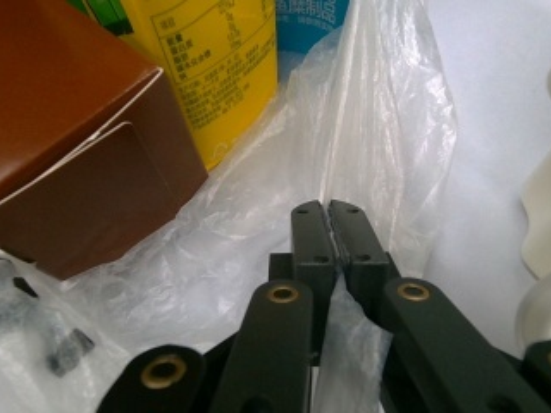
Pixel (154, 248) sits 9.8 centimeters from the camera.
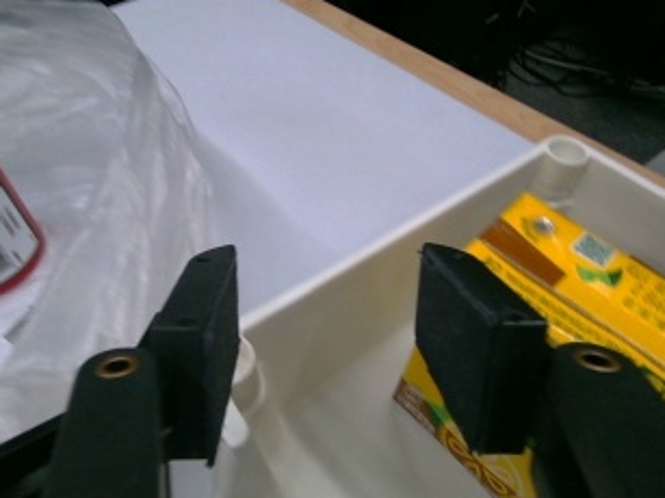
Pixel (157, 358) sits 6.8 centimeters from the camera.
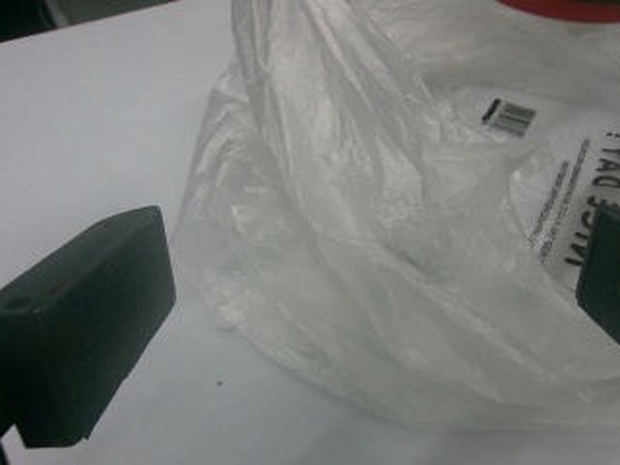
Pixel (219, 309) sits 16.7 centimeters from the camera.
